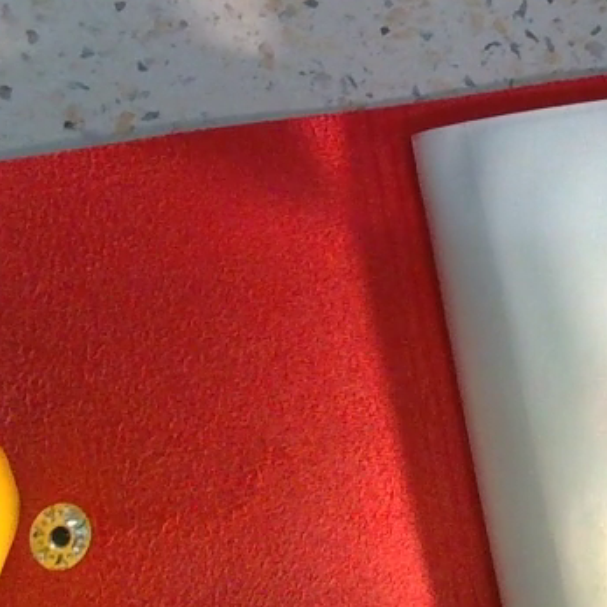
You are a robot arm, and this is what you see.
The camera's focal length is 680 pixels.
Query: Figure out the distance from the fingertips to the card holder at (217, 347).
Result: roughly 28 mm
